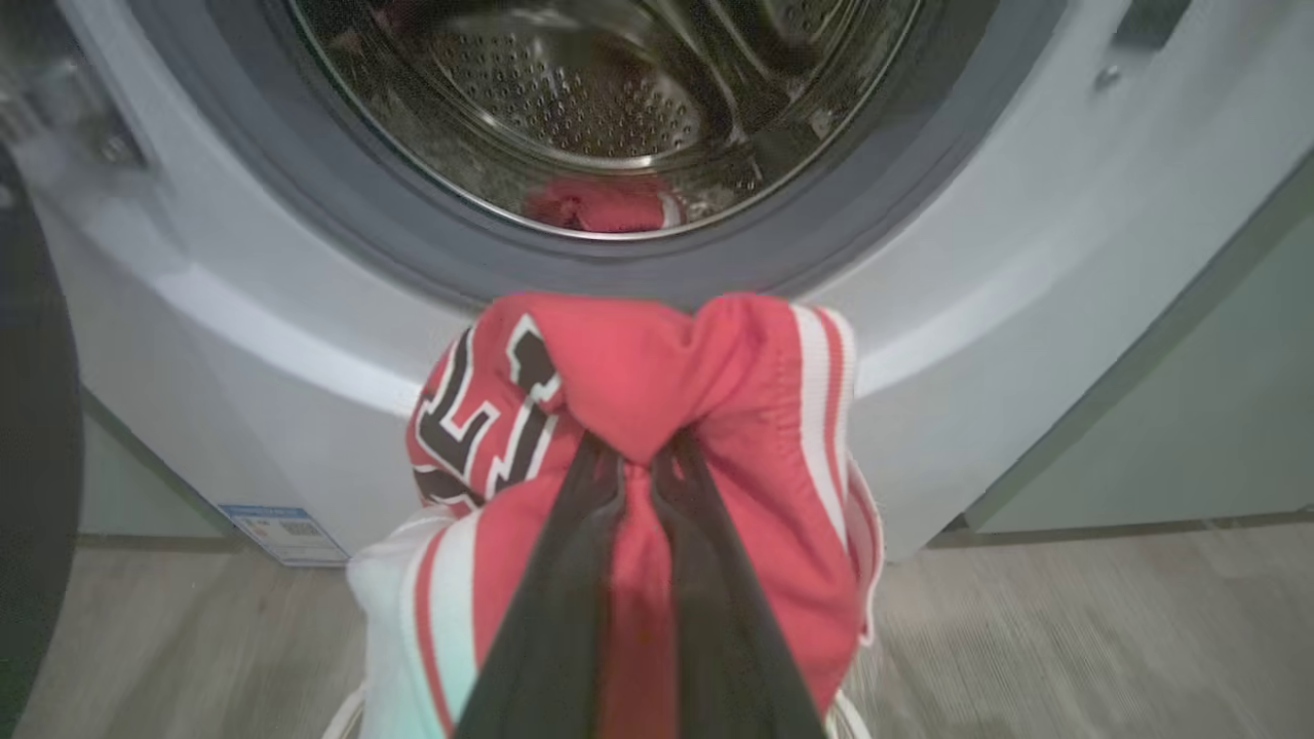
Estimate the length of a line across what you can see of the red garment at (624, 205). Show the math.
Real span ≈ 10.8 cm
Opposite edges: (526, 204), (680, 206)
Apparent span = sqrt((680 - 526)^2 + (206 - 204)^2) = 154 px
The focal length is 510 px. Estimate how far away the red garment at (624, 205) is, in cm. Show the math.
Distance from the camera = focal length * real span / apparent span = 510 * 10.8 / 154 = 35.8 cm
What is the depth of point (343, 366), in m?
0.28
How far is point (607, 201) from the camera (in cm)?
36.1
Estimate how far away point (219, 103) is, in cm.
18.5
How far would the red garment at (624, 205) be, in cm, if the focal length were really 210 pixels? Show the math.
Distance from the camera = focal length * real span / apparent span = 210 * 10.8 / 154 = 14.7 cm
